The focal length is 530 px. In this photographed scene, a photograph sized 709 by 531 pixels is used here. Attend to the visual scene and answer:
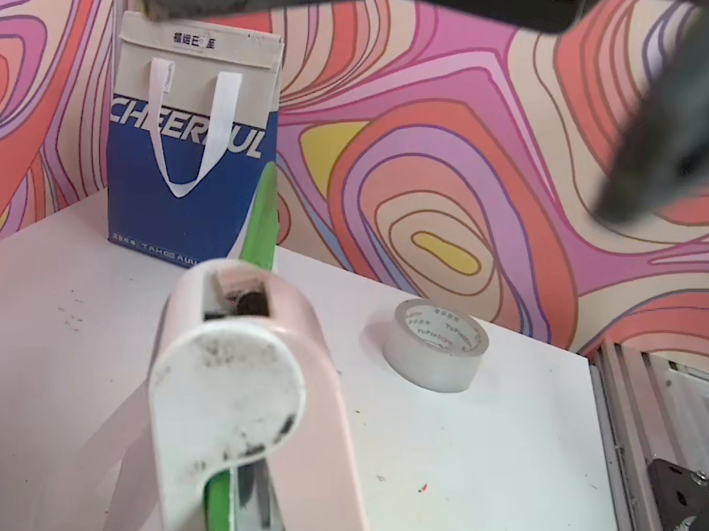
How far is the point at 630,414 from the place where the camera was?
25.41 inches

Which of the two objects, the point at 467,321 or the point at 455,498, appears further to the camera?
the point at 467,321

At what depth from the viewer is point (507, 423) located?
574 millimetres

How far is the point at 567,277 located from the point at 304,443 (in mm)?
697

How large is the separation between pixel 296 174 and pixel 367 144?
0.356 ft

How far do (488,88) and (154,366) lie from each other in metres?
0.655

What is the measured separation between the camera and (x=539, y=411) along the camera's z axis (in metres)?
0.605

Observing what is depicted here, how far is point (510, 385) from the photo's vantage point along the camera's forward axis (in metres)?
0.631

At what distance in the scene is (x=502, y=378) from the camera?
0.638 metres

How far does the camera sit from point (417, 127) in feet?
2.372

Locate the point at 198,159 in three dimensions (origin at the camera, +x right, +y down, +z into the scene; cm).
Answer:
(-18.1, -11.5, 58.9)

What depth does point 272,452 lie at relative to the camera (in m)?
0.108

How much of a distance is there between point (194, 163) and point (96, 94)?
0.279 metres

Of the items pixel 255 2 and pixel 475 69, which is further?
pixel 475 69

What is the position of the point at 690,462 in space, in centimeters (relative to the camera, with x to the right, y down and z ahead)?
(30.4, 17.8, 60.4)

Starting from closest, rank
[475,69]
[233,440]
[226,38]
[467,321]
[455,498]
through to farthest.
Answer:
1. [233,440]
2. [455,498]
3. [226,38]
4. [467,321]
5. [475,69]

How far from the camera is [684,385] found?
72.6cm
